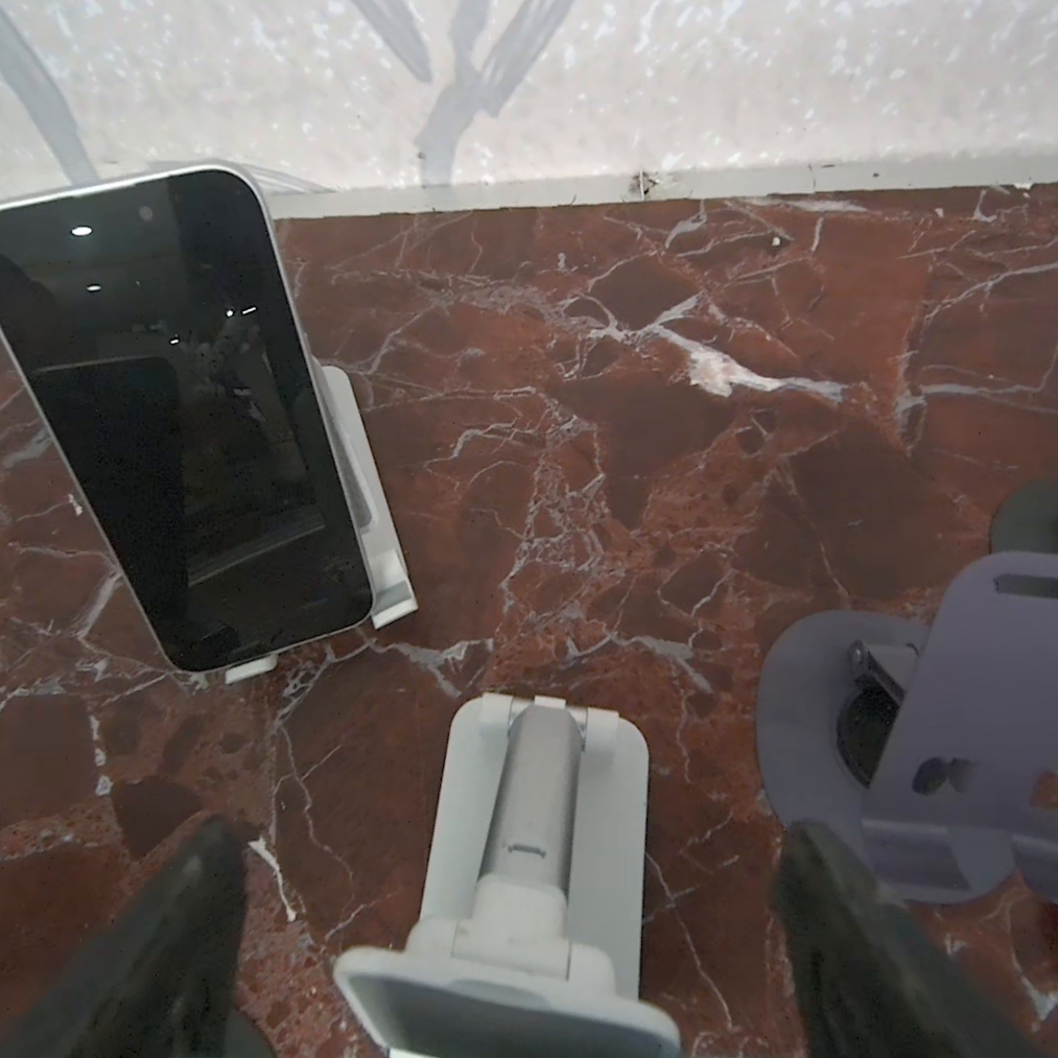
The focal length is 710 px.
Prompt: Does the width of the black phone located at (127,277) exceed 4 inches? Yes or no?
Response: no

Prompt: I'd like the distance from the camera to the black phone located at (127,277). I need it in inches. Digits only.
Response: 7.1

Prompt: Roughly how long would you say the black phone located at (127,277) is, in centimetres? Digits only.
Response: 14.5

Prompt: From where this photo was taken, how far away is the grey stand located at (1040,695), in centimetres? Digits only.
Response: 15.8

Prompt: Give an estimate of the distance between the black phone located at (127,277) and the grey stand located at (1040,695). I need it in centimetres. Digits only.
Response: 23.5

